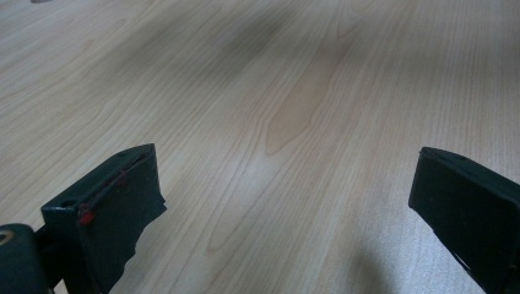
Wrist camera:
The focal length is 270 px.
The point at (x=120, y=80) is 0.0 inches above the table.
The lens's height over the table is 4.7 inches.
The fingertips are 1.0 inches off the table.
